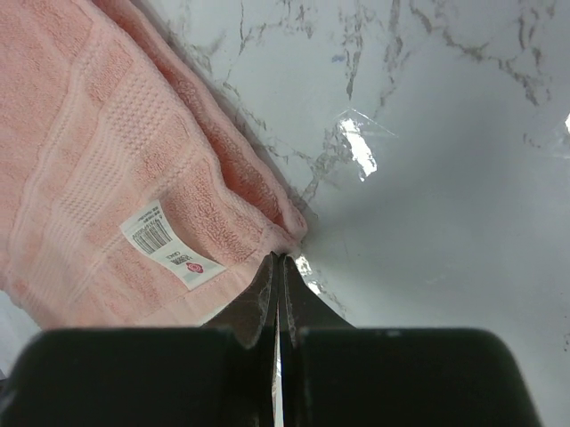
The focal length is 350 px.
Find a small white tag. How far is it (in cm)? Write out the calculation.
Location: (147, 230)
Opposite edges: (136, 213), (203, 282)
Size in the image = √((203 − 136)² + (282 − 213)²) = 96 px
True size ≈ 5.0 cm
Distance = focal length × true size ÷ size in the image = 350 × 5.0 ÷ 96 = 18.2 cm
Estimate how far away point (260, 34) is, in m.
0.126
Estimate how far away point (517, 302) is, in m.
0.115
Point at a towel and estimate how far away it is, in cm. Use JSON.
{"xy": [111, 129], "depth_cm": 17.1}
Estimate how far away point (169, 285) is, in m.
0.200
